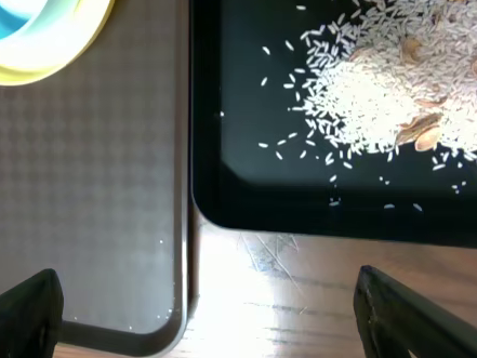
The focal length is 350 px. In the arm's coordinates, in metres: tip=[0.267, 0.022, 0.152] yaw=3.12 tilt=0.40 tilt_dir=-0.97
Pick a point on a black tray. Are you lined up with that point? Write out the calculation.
Black tray: at (259, 193)
Going straight down, the gripper lands at: (257, 195)
Gap right in the image ~ 0.002 m
Gap up in the image ~ 0.001 m
Image right, in the arm's axes = (cos(yaw), sin(yaw)) = (cos(3.12), sin(3.12)) = (-1.000, 0.022)
Image up, in the arm's axes = (-sin(yaw), cos(yaw)) = (-0.022, -1.000)
Move = gap right * image right + gap up * image up = 0.002 * (-1.000, 0.022) + 0.001 * (-0.022, -1.000) = (-0.002, -0.001) m
New position = tip + move = (0.267, 0.022) + (-0.002, -0.001) = (0.265, 0.021) m
Length of the move = sqrt((-0.002)**2 + (-0.001)**2) = 0.002 m
Lined up (within 0.02 m)? 0.002 < 0.02, so yes
